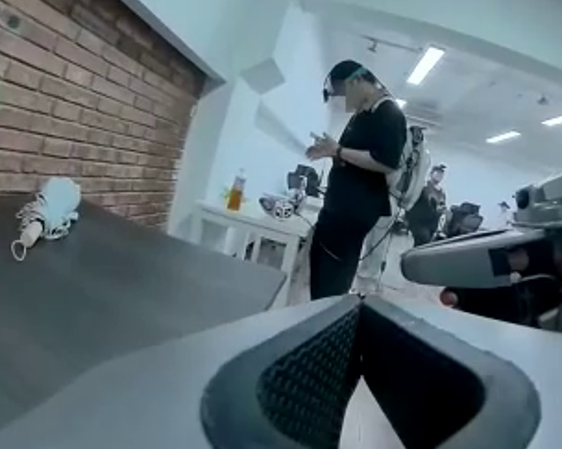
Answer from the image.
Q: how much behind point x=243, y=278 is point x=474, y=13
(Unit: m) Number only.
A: 0.42
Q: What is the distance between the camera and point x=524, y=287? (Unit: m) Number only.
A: 0.15
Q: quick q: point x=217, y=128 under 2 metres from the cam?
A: Yes.
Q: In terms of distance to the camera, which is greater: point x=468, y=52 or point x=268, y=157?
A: point x=268, y=157
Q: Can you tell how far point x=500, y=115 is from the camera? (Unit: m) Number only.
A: 3.26
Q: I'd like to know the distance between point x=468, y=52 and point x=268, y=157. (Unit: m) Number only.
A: 2.50
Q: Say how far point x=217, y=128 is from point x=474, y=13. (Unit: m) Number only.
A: 1.78
